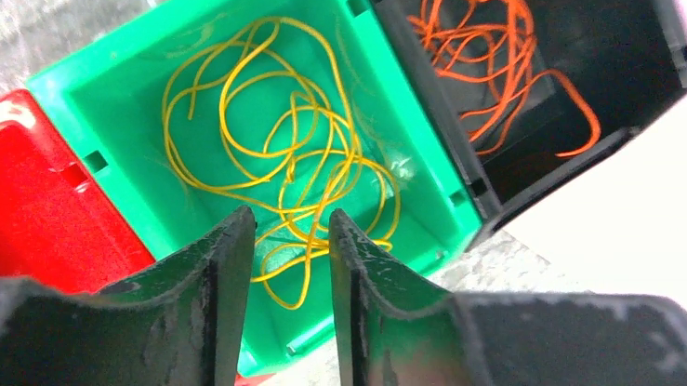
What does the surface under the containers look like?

Speckled grey and white

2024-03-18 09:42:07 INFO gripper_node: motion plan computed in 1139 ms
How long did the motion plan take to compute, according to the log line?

1139 ms

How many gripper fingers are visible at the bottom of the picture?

Two

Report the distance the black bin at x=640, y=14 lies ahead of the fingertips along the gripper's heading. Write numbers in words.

Eight centimetres.

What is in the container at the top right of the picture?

Orange-red cord or string

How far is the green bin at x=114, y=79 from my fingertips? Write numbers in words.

Nine centimetres.

